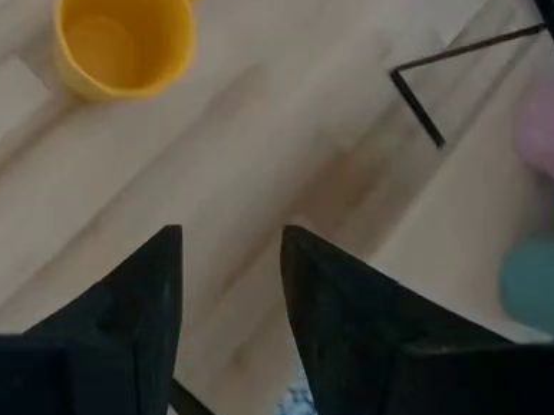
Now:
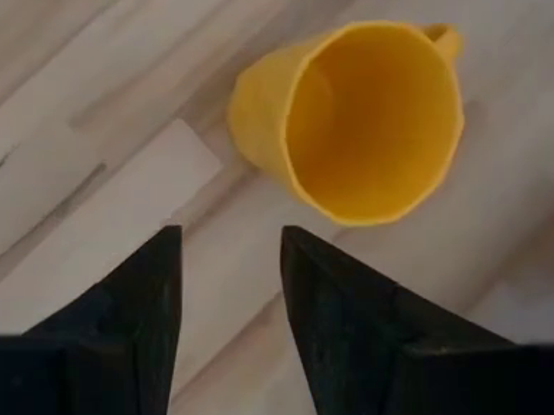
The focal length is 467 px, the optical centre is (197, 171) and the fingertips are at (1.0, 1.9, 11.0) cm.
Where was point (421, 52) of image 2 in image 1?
out of view
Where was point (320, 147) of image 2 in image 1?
[130, 81]
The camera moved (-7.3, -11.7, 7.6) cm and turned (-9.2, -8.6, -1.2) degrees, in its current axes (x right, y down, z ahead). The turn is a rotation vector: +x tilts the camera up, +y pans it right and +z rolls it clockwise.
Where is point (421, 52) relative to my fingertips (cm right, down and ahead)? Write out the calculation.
Match in image 1: out of view, so can't triangulate
Depth ~ 20.3 cm
Right of the camera = (x - centre x) * depth / focal length = (421 - 197) * 20.3 / 467 = 9.7 cm
Down from the camera = (y - centre y) * depth / focal length = (52 - 171) * 20.3 / 467 = -5.2 cm
Offset = (right, down, depth) - fingertips = (9.7, -5.2, 20.3) - (1.0, 1.9, 11.0) = (8.7, -7.1, 9.3) cm
Would closing now pinch that exact spot? no
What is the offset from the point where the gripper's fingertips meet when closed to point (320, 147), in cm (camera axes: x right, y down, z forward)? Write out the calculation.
Match in image 1: (130, 81)
Lens distortion: small
Without the rotation = (130, 81) rotated by (9.2, 8.6, 1.2) degrees = (202, 1)
Parallax in y = 1 - 147 = -146 px
Pixels from centre = 1 - 171 = -170 px
Depth = (focal length * move down - pixels from centre * move ahead) / parallax = (467 * (-11.7) - (-170) * 7.6) / (-146) = (-5463.9 - (-1292)) / (-146) = -4171.9 / (-146) = 28.6 cm
Right of the camera = (x - centre x) * depth / focal length = (320 - 197) * 28.6 / 467 = 7.5 cm
Down from the camera = (y - centre y) * depth / focal length = (147 - 171) * 28.6 / 467 = -1.5 cm
Offset = (right, down, depth) - fingertips = (7.5, -1.5, 28.6) - (1.0, 1.9, 11.0) = (6.5, -3.4, 17.6) cm
Would closing now pinch that exact spot? no
